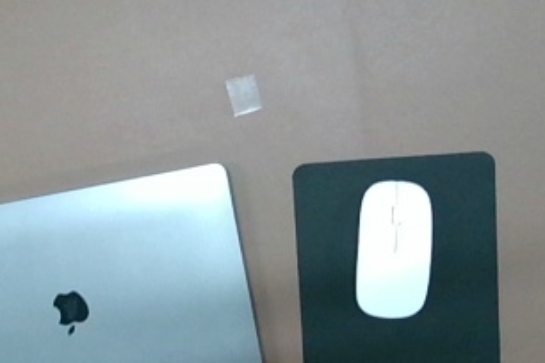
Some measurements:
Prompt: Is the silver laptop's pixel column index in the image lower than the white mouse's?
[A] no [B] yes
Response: B

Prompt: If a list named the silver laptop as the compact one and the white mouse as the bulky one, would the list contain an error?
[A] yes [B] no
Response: A

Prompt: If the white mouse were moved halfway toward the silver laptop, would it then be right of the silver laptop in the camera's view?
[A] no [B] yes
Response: B

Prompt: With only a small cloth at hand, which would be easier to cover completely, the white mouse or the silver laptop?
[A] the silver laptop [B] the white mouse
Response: B

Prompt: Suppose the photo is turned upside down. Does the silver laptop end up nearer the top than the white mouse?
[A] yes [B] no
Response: A

